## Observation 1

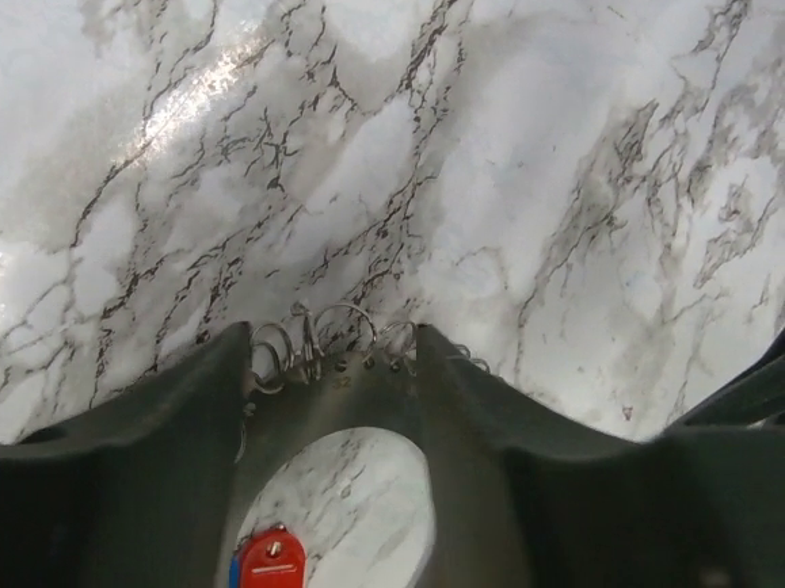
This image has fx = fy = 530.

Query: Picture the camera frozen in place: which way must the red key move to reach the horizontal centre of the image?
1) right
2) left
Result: 1) right
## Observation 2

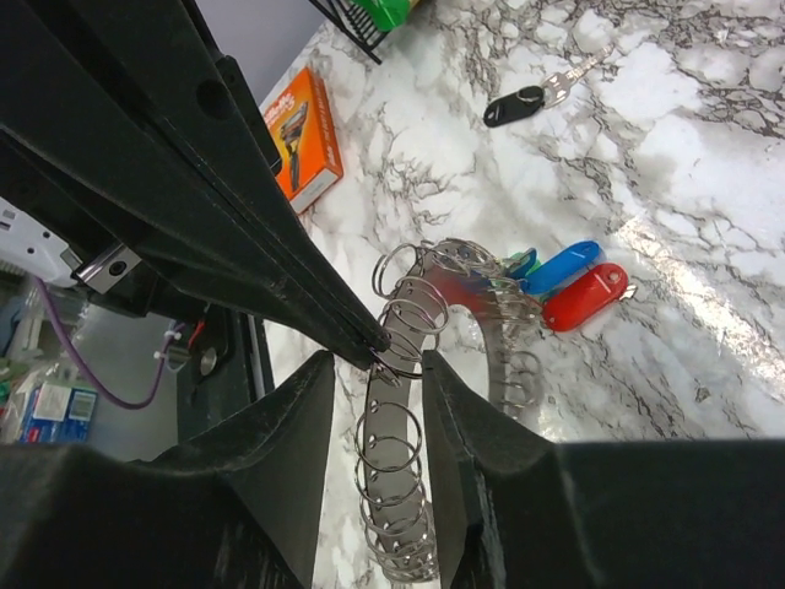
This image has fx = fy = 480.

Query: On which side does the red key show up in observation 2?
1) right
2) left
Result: 1) right
